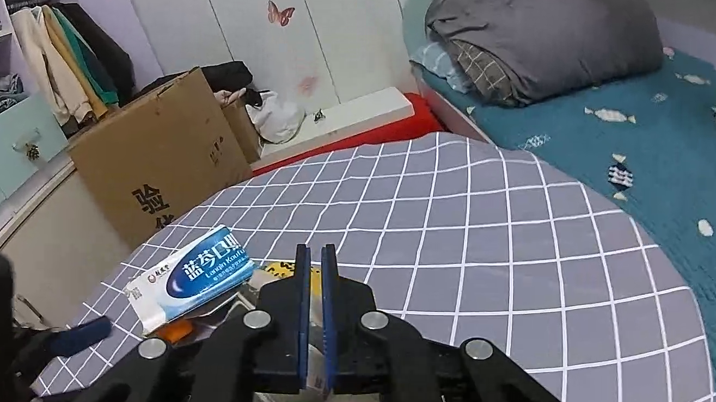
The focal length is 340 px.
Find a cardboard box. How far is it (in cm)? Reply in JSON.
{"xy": [236, 115], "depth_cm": 128.8}
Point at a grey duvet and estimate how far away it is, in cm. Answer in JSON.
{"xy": [557, 39], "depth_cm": 75.3}
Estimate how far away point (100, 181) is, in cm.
93.5
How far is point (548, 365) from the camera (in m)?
0.122
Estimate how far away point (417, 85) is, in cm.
150.6
